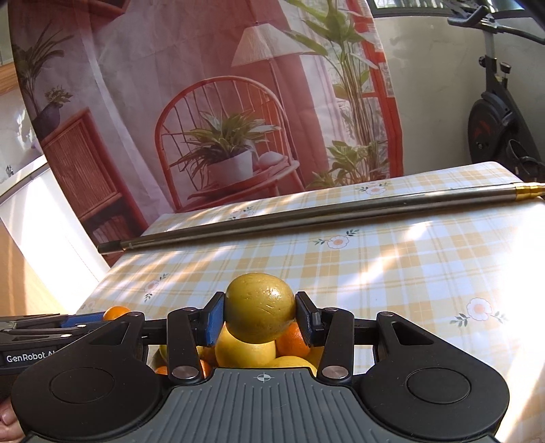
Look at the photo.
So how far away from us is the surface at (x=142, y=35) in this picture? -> approximately 19.3 in
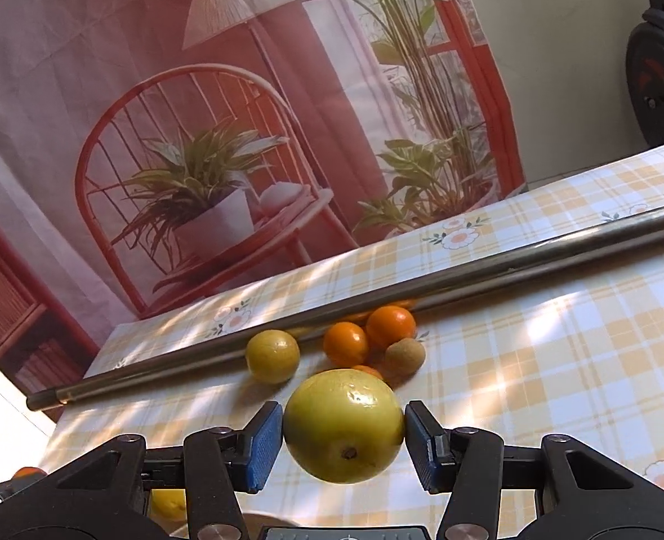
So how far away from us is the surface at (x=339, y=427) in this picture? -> approximately 4.9 in
